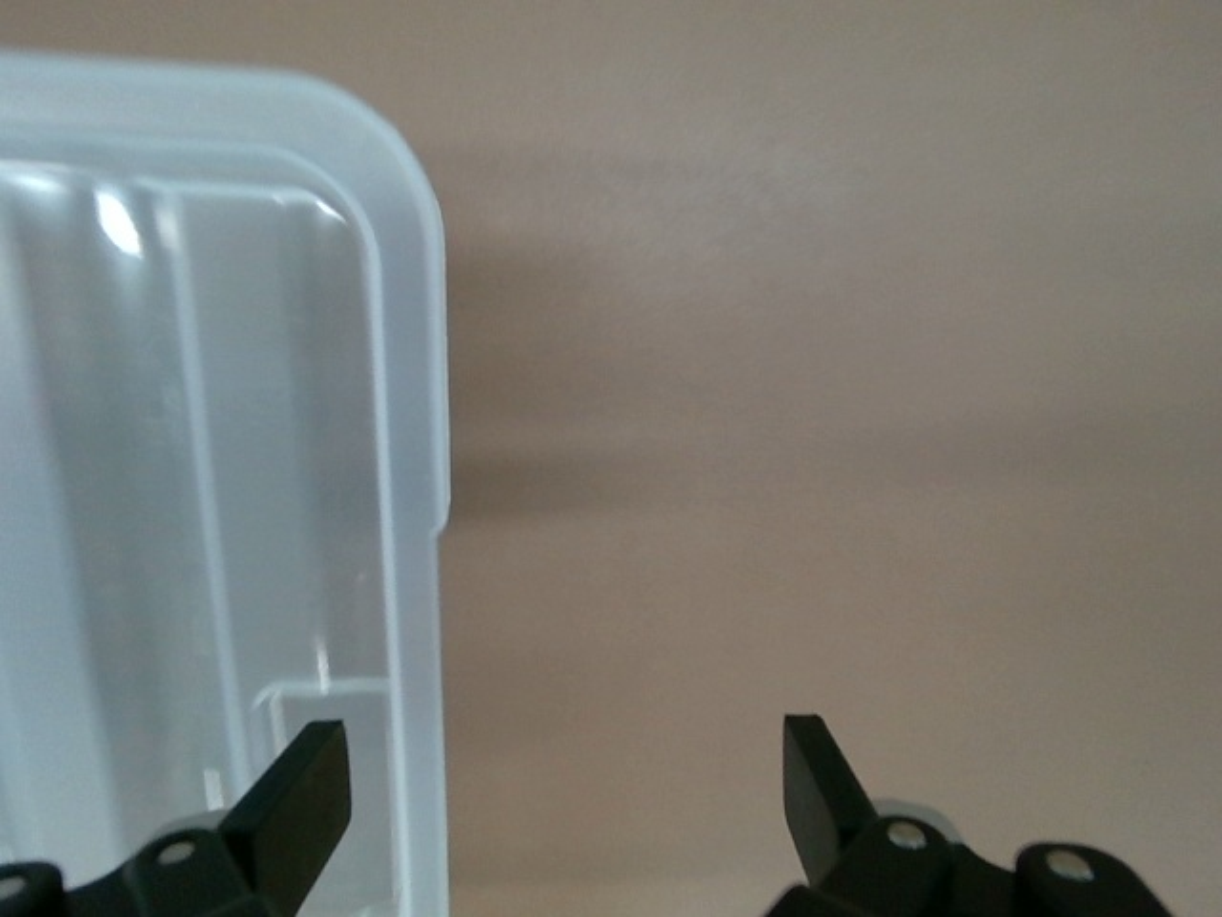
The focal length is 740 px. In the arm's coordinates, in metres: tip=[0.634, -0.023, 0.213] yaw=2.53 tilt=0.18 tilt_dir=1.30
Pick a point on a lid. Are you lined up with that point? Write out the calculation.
Lid: at (222, 214)
Going straight down, the gripper lands at: (563, 462)
Offset right in the picture ≈ -0.136 m
Offset up in the picture ≈ 0.119 m
Picture right, in the arm's axes = (cos(yaw), sin(yaw)) = (cos(2.53), sin(2.53)) = (-0.819, 0.574)
Picture up, in the arm's axes = (-sin(yaw), cos(yaw)) = (-0.574, -0.819)
Move = offset right × picture right + offset up × picture up = -0.136 × (-0.819, 0.574) + 0.119 × (-0.574, -0.819) = (0.043, -0.176) m
Target = tip + move = (0.634, -0.023) + (0.043, -0.176) = (0.677, -0.199) m
Distance to move = √(0.043² + (-0.176)²) = 0.181 m
Lined up (within 0.02 m)? 0.181 ≥ 0.02, so no
